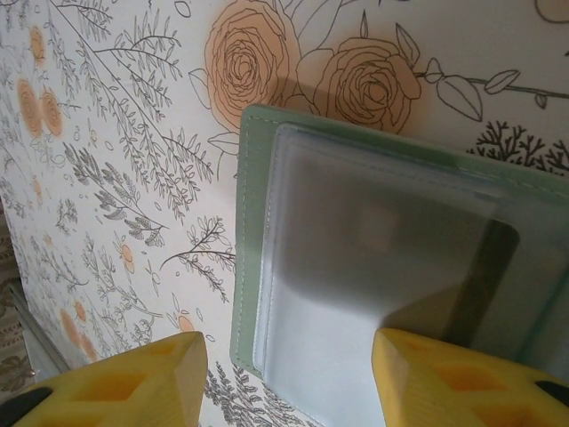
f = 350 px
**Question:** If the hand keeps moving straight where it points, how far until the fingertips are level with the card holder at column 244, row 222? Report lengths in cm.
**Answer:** 3

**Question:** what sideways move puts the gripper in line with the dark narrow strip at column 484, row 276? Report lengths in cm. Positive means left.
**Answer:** -4

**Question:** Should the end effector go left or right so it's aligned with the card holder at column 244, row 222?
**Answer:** left

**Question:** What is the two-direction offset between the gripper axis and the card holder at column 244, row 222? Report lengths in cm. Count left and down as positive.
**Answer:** (2, -2)

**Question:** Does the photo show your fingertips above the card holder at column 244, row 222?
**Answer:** no

